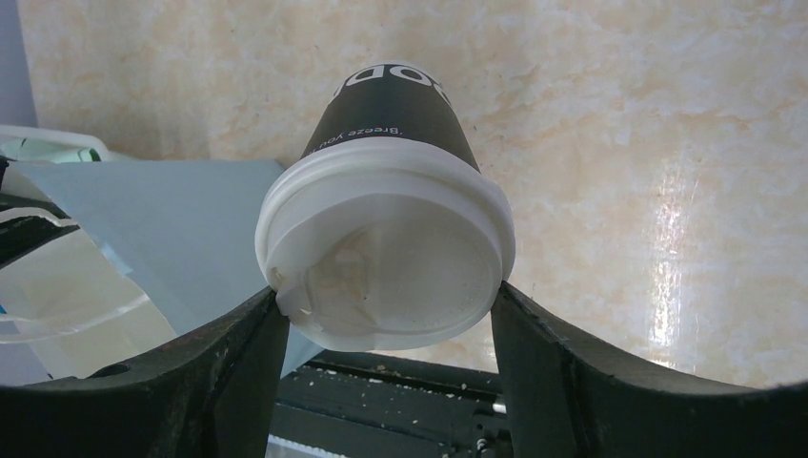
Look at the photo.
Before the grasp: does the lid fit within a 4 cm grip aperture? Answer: No.
